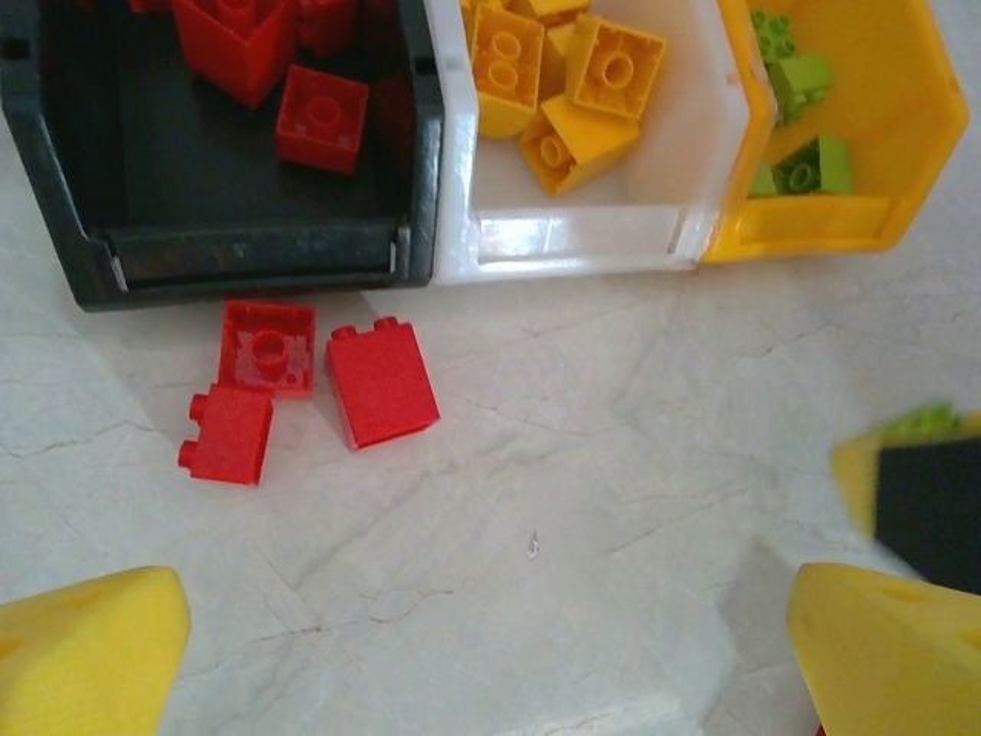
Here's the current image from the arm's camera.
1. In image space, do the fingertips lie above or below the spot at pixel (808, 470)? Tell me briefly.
In the shot, the fingertips are below the spot at pixel (808, 470).
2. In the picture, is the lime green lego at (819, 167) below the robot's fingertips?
No.
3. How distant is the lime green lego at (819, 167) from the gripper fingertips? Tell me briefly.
Around 29.5 cm, I'd say.
